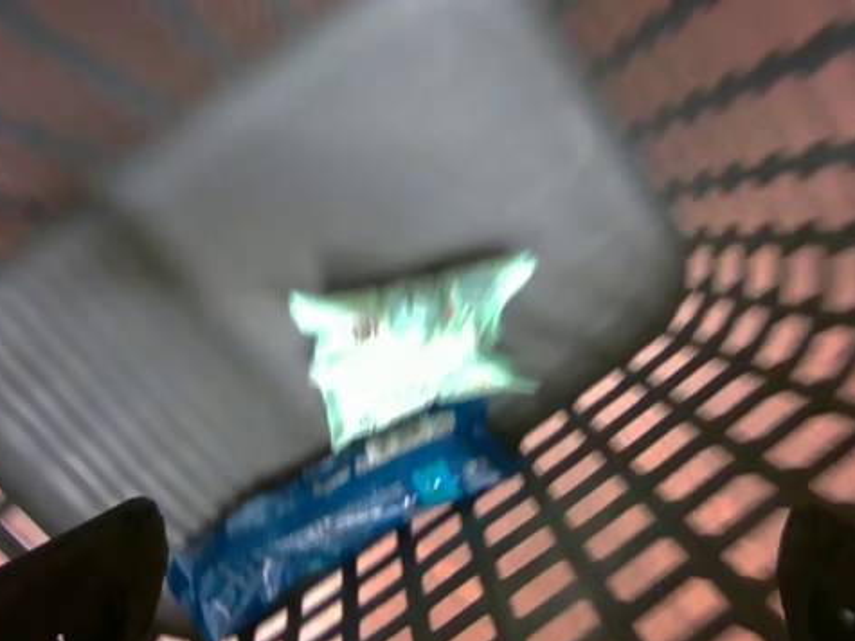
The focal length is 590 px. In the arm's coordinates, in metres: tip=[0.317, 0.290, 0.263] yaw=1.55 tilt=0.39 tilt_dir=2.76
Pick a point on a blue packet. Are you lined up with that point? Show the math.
Blue packet: pixel (432, 461)
Where the gripper would land: (402, 351)
Gap right in the picture ≈ 0.014 m
Gap up in the picture ≈ -0.052 m
Picture right, in the arm's axes = (cos(yaw), sin(yaw)) = (cos(1.55), sin(1.55)) = (0.021, 1.000)
Picture up, in the arm's axes = (-sin(yaw), cos(yaw)) = (-1.000, 0.021)
Move = gap right * picture right + gap up * picture up = 0.014 * (0.021, 1.000) + (-0.052) * (-1.000, 0.021) = (0.052, 0.013) m
New position = tip + move = (0.317, 0.290) + (0.052, 0.013) = (0.369, 0.303) m
Distance to move = sqrt(0.052^2 + 0.013^2) = 0.054 m
Lined up (within 0.02 m)? 0.054 >= 0.02, so no
